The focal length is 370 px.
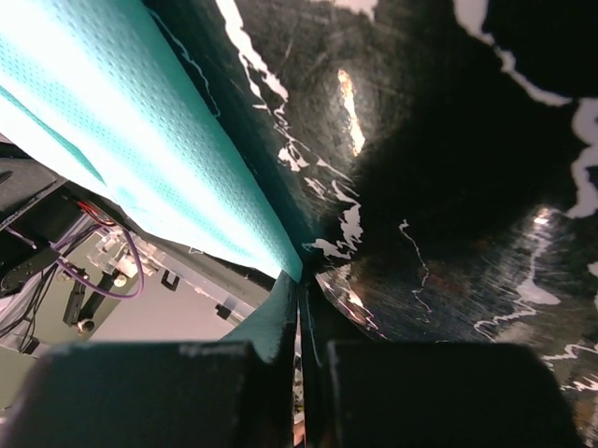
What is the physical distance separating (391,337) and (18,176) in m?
0.261

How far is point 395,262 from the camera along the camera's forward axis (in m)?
0.092

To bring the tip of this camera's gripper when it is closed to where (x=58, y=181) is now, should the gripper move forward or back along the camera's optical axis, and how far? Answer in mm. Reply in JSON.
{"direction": "forward", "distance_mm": 108}

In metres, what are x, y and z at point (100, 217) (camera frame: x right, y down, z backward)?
(-0.256, -0.013, -0.460)

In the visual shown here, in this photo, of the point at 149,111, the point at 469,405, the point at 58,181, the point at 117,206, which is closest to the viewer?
the point at 469,405

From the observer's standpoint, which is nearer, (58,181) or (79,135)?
(79,135)

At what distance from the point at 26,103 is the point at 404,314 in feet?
0.458

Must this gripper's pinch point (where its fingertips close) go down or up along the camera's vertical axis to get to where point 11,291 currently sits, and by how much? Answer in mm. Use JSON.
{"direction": "down", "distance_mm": 52}

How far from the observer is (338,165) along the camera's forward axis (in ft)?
0.228

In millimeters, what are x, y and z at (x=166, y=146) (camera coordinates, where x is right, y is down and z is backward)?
(-34, -20, -91)

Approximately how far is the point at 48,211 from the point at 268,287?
31.7 centimetres

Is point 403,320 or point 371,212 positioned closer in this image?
point 371,212

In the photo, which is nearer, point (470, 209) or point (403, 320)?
point (470, 209)

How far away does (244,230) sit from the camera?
11.4 cm

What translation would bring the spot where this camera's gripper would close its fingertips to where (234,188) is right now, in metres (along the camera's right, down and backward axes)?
(-0.016, -0.030, 0.053)

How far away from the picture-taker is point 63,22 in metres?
0.067

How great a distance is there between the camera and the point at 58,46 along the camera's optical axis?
7.5 centimetres

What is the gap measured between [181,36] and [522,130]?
56mm

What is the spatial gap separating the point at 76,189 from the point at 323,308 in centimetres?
40.2

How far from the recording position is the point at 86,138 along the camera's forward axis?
0.121 m

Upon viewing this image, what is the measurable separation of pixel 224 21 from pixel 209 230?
0.093 metres

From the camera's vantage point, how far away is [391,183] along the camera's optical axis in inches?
2.55

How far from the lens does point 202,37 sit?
61mm

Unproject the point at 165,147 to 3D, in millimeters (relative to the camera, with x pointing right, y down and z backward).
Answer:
(-35, -20, -92)

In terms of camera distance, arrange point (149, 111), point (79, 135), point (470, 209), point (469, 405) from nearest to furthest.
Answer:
1. point (469, 405)
2. point (470, 209)
3. point (149, 111)
4. point (79, 135)

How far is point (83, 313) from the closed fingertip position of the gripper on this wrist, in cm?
144.7

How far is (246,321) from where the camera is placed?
3.60 inches
